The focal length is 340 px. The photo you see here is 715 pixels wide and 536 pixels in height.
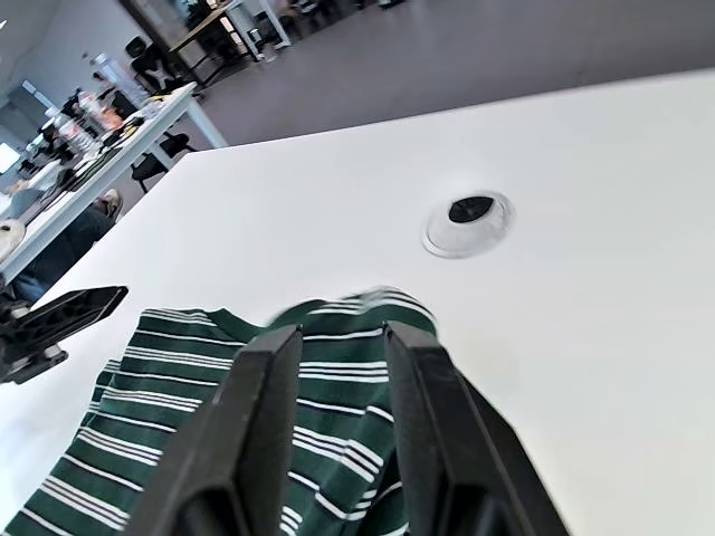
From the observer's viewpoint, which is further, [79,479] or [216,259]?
[216,259]

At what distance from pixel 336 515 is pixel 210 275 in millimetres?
295

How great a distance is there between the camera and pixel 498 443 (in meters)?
0.059

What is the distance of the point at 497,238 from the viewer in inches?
8.82

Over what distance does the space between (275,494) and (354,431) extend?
0.415 feet

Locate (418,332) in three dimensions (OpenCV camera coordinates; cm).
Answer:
(1.6, 1.0, 8.5)

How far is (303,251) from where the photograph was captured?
0.326 meters

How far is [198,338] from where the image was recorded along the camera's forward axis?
0.316m

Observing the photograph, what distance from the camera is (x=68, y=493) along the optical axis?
26.8 cm

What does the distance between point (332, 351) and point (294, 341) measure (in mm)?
144

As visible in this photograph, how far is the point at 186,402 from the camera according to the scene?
27.5 centimetres

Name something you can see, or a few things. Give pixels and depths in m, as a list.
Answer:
- striped cloth [168, 381]: 0.299 m

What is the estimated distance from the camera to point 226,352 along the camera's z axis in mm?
291

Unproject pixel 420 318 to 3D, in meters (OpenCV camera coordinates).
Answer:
(0.041, 0.017, 0.212)

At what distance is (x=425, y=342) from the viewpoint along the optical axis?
7.9 cm

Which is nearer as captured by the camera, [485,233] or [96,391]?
[485,233]

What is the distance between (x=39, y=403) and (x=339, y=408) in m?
0.405

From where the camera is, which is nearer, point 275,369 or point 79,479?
point 275,369
